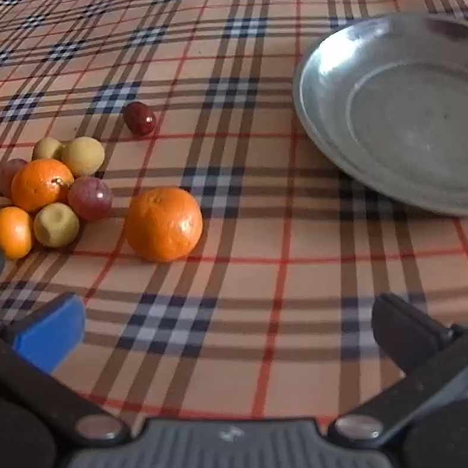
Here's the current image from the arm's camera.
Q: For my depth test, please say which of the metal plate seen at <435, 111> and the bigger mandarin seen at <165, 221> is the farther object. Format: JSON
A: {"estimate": "metal plate"}
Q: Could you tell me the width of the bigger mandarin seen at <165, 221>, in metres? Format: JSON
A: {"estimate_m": 0.043}
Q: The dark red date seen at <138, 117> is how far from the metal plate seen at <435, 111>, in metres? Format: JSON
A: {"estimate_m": 0.216}
